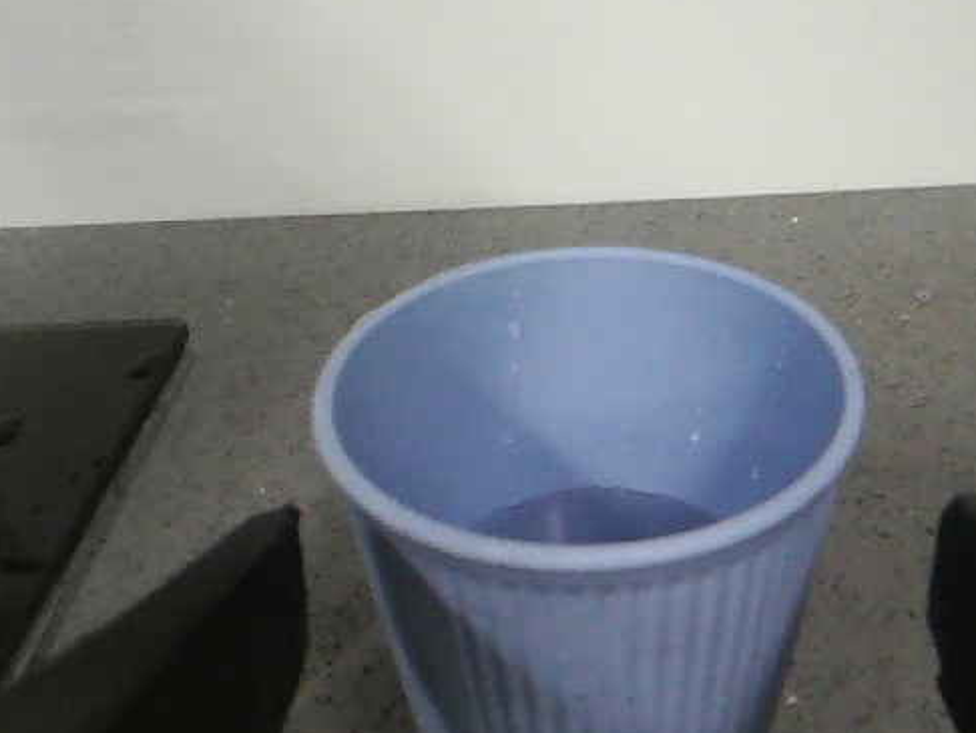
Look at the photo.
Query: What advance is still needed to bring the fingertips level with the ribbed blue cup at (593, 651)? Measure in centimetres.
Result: 0.7
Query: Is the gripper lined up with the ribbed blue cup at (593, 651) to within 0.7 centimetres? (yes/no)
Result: No.
